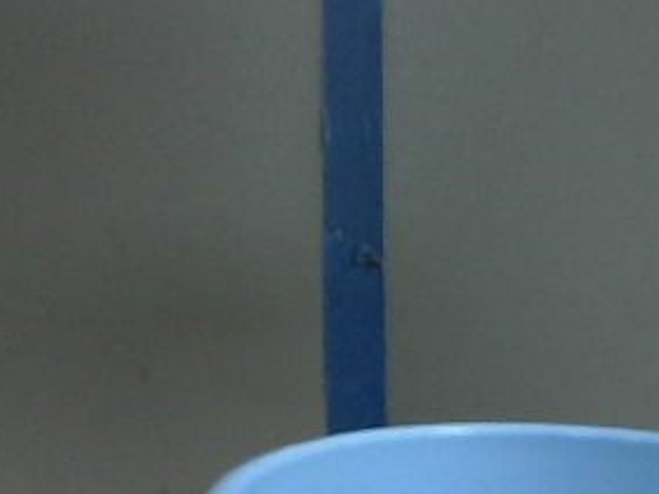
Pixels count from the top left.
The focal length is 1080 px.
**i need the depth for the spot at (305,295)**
17.7 cm

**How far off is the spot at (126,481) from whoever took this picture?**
17.5 cm

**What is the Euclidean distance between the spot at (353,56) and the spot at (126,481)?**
7.8 cm

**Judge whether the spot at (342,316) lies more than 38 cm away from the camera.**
Nope

